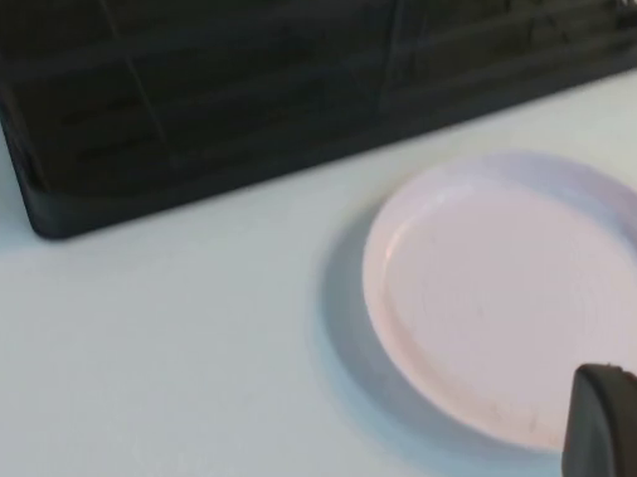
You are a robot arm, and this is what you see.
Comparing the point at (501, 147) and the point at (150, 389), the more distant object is the point at (501, 147).
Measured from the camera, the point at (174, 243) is 17.1 in away.
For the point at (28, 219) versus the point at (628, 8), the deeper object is the point at (628, 8).
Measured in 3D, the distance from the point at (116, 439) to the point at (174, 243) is 4.6 in.
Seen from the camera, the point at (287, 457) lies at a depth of 14.4 in.
